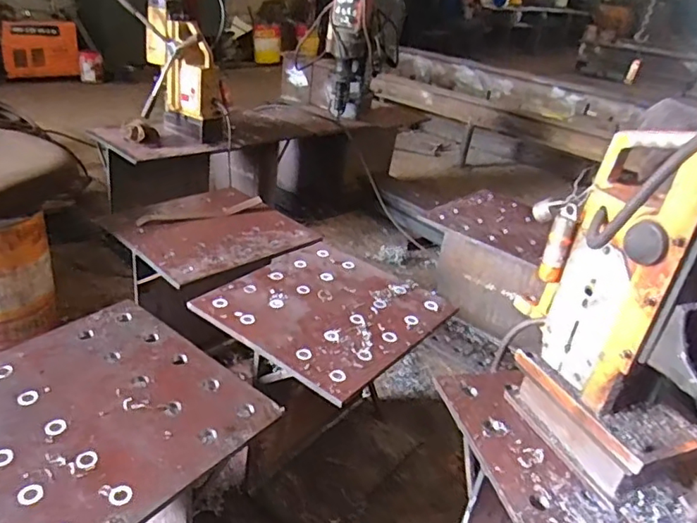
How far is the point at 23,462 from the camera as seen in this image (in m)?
0.700

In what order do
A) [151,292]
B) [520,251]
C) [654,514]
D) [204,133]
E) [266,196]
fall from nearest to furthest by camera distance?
[654,514], [151,292], [520,251], [204,133], [266,196]

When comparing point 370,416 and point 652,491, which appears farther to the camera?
point 370,416

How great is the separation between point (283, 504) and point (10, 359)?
584 mm

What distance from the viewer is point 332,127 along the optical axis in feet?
7.824

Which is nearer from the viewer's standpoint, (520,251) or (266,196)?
(520,251)

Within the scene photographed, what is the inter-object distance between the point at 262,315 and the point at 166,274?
242mm

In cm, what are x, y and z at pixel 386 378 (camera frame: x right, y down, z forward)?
(10.4, 32.7, 156.3)

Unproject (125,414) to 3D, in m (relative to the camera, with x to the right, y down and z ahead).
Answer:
(-0.324, 0.222, 0.788)

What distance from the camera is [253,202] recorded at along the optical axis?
153.3cm

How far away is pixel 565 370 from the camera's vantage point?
0.840m

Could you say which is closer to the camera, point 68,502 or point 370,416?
point 68,502

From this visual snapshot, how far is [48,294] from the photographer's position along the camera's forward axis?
4.834ft

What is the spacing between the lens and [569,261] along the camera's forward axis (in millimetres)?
824

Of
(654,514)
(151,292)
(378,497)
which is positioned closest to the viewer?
(654,514)

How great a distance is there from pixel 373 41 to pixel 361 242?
91.1 cm

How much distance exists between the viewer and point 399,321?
3.616 feet

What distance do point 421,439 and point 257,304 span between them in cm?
53.2

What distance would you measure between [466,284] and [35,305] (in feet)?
4.184

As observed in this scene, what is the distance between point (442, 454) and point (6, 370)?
2.965 ft

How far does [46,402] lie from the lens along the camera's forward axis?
2.606 ft

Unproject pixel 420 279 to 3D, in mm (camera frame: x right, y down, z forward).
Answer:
(267, 67, 2115)

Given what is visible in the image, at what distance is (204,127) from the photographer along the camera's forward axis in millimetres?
1982
